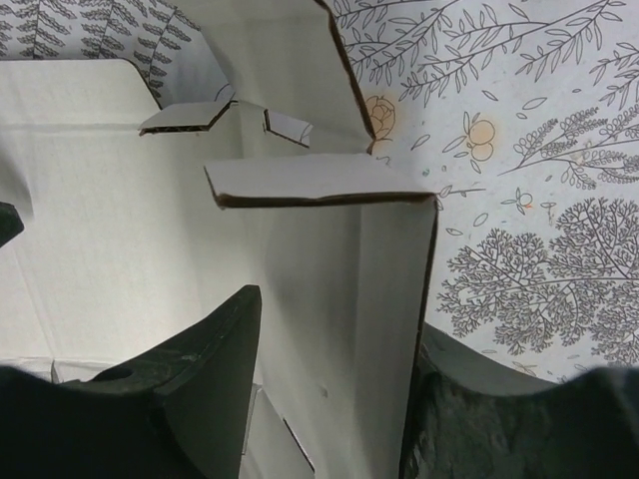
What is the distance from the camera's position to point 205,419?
0.08 metres

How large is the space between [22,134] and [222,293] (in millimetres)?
100

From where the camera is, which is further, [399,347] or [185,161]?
[185,161]

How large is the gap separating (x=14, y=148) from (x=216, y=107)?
0.267 ft

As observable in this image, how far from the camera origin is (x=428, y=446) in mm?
75

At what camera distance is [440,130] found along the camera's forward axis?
0.559 feet

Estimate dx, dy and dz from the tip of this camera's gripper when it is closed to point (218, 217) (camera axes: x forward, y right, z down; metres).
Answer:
(0.029, -0.040, -0.029)

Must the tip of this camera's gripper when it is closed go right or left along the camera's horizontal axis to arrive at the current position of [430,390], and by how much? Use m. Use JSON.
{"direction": "right", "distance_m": 0.021}

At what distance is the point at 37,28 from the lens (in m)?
0.15

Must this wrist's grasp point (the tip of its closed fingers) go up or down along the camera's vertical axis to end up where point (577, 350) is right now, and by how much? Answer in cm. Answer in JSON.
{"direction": "down", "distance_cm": 3.7}

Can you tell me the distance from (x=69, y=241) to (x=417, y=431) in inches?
6.53

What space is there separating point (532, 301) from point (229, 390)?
16.3 cm

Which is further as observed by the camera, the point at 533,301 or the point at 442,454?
the point at 533,301

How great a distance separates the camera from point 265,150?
6.20 inches

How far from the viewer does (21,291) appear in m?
0.19

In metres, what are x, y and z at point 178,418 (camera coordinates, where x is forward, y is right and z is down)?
(0.066, -0.022, 0.028)

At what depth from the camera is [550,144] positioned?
0.17 m

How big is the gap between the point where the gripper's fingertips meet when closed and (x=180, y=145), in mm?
78

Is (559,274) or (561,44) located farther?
(559,274)

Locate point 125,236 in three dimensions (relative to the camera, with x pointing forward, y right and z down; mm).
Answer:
(183, -83, -1)

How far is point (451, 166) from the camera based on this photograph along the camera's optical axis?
177 mm

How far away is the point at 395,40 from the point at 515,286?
124mm

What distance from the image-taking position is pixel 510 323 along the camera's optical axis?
212mm

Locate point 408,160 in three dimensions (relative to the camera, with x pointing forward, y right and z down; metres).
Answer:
(0.175, 0.036, -0.032)

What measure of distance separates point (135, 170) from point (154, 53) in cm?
4.5

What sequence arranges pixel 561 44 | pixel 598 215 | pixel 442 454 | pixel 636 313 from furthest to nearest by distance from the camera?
1. pixel 636 313
2. pixel 598 215
3. pixel 561 44
4. pixel 442 454

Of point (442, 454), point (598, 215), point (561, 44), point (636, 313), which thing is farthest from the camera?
point (636, 313)
